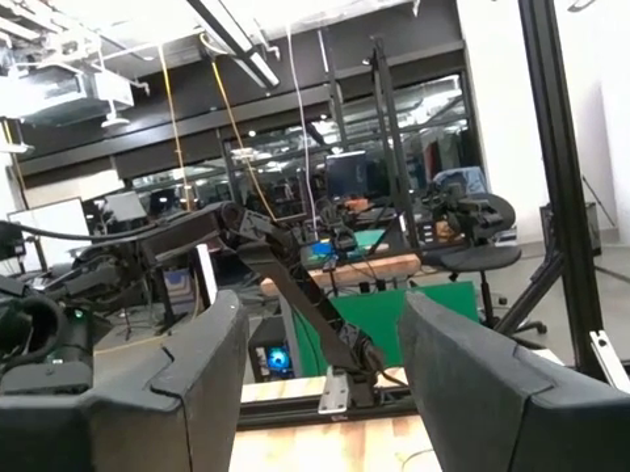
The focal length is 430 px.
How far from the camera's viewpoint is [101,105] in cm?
474.2

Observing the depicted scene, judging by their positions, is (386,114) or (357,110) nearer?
(386,114)

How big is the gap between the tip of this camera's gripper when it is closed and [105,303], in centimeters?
36.4

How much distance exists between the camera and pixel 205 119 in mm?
4985

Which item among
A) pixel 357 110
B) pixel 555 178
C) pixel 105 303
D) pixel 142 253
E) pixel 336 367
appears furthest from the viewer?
pixel 357 110

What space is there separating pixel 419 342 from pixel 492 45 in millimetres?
5287

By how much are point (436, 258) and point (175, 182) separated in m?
3.385

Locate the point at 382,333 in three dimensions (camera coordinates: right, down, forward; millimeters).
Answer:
(293, 431, 1896)

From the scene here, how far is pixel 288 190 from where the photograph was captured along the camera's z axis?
4702 mm

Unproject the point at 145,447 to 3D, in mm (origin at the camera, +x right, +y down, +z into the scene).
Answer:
(-19, 23, 45)

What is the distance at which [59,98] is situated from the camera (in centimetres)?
434.1

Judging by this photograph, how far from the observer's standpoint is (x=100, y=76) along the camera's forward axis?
4571 millimetres

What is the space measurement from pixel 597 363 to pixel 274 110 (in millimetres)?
4614

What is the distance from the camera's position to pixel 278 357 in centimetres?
255.0

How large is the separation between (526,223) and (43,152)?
225.18 inches

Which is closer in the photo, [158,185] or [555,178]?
[555,178]

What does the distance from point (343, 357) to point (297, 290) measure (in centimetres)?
17.5

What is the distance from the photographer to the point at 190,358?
0.069 meters

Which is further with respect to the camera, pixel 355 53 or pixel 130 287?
pixel 355 53

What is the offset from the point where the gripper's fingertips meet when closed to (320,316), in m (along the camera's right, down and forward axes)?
(0.006, 0.109, 0.571)

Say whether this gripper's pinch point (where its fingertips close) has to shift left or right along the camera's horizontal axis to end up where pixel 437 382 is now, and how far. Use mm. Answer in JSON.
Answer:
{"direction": "right", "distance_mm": 22}

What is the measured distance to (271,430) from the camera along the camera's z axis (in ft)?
2.541

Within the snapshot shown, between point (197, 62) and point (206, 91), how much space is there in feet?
1.233

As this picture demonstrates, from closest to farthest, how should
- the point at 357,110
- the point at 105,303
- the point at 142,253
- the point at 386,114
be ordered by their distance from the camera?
1. the point at 105,303
2. the point at 142,253
3. the point at 386,114
4. the point at 357,110

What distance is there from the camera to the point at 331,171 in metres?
4.158

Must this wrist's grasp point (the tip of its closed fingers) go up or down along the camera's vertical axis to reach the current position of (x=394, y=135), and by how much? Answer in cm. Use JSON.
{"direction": "up", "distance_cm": 60.1}

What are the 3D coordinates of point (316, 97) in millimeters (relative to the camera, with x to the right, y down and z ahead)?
(12, -1571, 4848)
